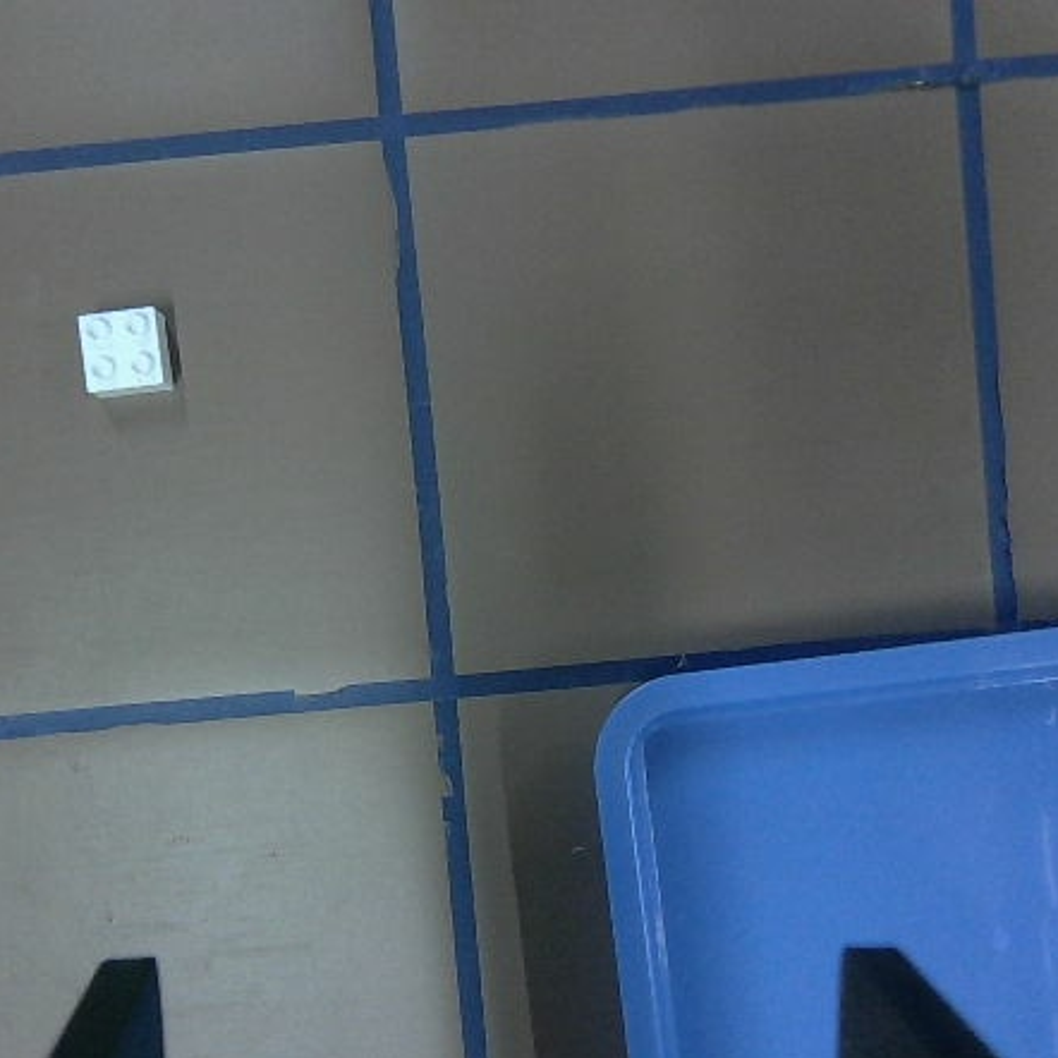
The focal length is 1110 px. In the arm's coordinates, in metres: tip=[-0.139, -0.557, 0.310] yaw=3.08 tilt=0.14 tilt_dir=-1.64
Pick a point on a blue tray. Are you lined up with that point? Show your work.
Blue tray: pixel (951, 803)
Where the gripper would land: (442, 734)
Offset right in the image ≈ 0.216 m
Offset up in the image ≈ -0.033 m
Image right, in the arm's axes = (cos(yaw), sin(yaw)) = (cos(3.08), sin(3.08)) = (-0.998, 0.062)
Image up, in the arm's axes = (-sin(yaw), cos(yaw)) = (-0.062, -0.998)
Move = offset right · image right + offset up · image up = 0.216 · (-0.998, 0.062) + (-0.033) · (-0.062, -0.998) = (-0.214, 0.046) m
Goal = tip + move = (-0.139, -0.557) + (-0.214, 0.046) = (-0.353, -0.511) m
Distance to move = √((-0.214)² + 0.046²) = 0.219 m
Lined up (within 0.02 m)? 0.219 ≥ 0.02, so no
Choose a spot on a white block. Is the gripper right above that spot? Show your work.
White block: pixel (125, 345)
Where the gripper would land: (442, 734)
Offset right in the image ≈ -0.126 m
Offset up in the image ≈ 0.163 m
Image right, in the arm's axes = (cos(yaw), sin(yaw)) = (cos(3.08), sin(3.08)) = (-0.998, 0.062)
Image up, in the arm's axes = (-sin(yaw), cos(yaw)) = (-0.062, -0.998)
Move = offset right · image right + offset up · image up = -0.126 · (-0.998, 0.062) + 0.163 · (-0.062, -0.998) = (0.116, -0.170) m
Goal = tip + move = (-0.139, -0.557) + (0.116, -0.170) = (-0.023, -0.727) m
Distance to move = √(0.116² + (-0.170)²) = 0.206 m
Lined up (within 0.02 m)? 0.206 ≥ 0.02, so no
